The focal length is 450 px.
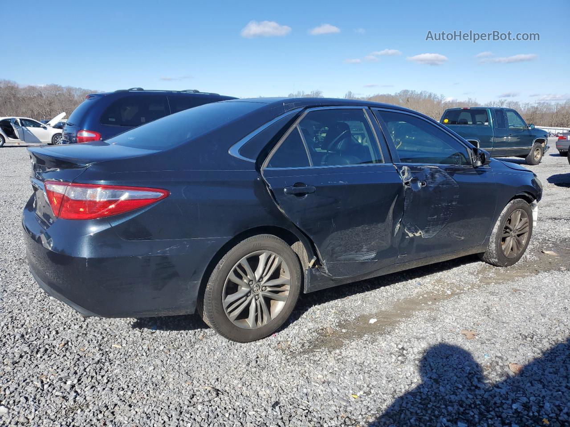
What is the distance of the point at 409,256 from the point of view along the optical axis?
383 cm

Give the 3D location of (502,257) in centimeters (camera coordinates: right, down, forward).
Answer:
(227, 46, 472)

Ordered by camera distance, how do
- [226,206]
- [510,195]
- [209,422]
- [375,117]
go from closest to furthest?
1. [209,422]
2. [226,206]
3. [375,117]
4. [510,195]

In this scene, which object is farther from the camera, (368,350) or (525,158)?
(525,158)

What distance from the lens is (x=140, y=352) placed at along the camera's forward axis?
2947 millimetres

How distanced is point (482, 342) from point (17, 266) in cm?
415

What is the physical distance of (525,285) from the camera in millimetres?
4297

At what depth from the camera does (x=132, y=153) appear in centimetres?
282

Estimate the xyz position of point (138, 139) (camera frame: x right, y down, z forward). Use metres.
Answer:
(-1.07, -0.54, 3.30)

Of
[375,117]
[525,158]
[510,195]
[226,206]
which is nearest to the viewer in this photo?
[226,206]

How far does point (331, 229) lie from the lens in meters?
3.27

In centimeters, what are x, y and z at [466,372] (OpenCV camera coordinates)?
(112, 98, 279)

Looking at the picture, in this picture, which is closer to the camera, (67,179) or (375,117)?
(67,179)

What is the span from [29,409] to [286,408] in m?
1.33

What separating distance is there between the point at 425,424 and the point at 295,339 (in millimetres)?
1107

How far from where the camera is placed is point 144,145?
3088 millimetres

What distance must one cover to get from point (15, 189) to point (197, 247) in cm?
772

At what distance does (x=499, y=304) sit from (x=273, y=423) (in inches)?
96.4

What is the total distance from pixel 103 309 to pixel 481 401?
218cm

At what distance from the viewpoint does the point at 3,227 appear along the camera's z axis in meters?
5.77

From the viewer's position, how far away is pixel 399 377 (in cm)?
273

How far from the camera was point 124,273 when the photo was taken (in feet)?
8.35

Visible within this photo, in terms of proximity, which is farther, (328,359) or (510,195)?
(510,195)
